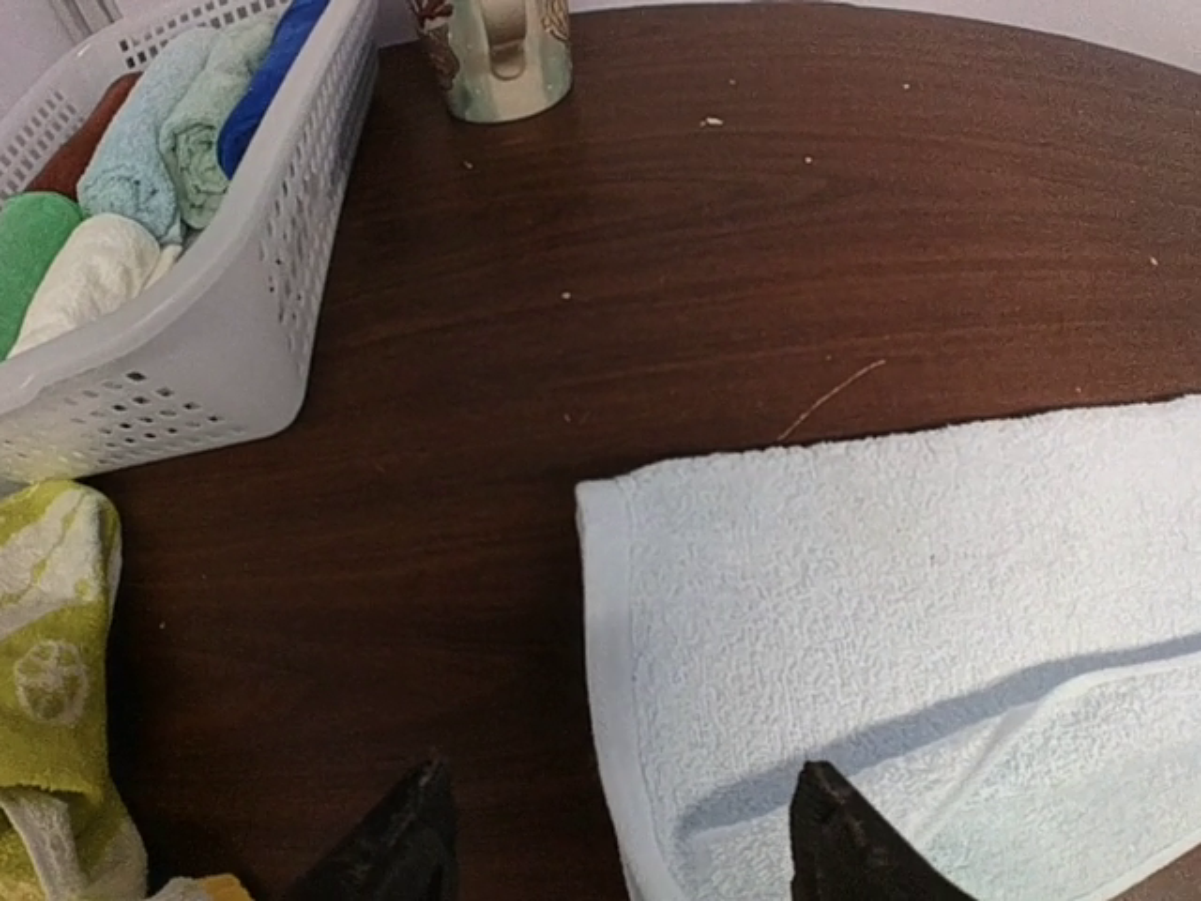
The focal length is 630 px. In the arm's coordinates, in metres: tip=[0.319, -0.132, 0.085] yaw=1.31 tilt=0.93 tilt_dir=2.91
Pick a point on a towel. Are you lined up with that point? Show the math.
Towel: at (852, 601)
Where the gripper would land, going straight down: (635, 793)
Offset right in the picture: about 0.063 m
Offset up in the picture: about 0.051 m
Picture right, in the arm's axes = (cos(yaw), sin(yaw)) = (cos(1.31), sin(1.31)) = (0.258, 0.966)
Picture up, in the arm's axes = (-sin(yaw), cos(yaw)) = (-0.966, 0.258)
Move = offset right * picture right + offset up * picture up = 0.063 * (0.258, 0.966) + 0.051 * (-0.966, 0.258) = (-0.033, 0.074) m
New position = tip + move = (0.319, -0.132) + (-0.033, 0.074) = (0.286, -0.058) m
Length of the move = sqrt((-0.033)^2 + 0.074^2) = 0.081 m
Lined up (within 0.02 m)? 0.081 >= 0.02, so no
